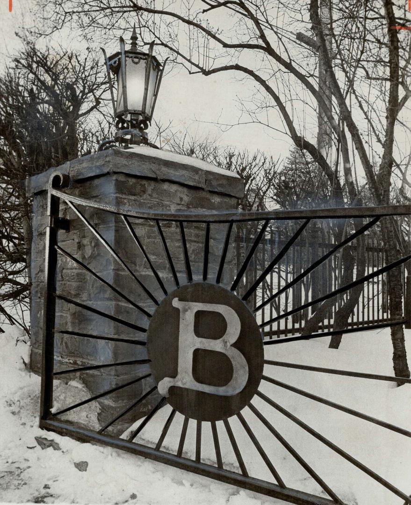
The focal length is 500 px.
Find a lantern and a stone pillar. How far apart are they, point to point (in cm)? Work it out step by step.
Lantern: at (133, 88), depth ≈ 264.8 cm
Stone pillar: at (82, 243), depth ≈ 252.2 cm
Offset in the image plane ≈ 85.1 cm
Depth offset = 264.8 - 252.2 = 12.6 cm
Distance = sqrt(offset in the image plane^2 + depth offset^2) = sqrt(85.1^2 + 12.6^2) = 86.0 cm
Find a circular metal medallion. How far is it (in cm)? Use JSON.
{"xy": [205, 352], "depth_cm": 189.6}
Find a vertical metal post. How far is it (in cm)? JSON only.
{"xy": [50, 297], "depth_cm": 227.4}
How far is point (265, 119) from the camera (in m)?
2.471
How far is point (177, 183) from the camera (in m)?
2.498
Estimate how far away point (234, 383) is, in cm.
184.0
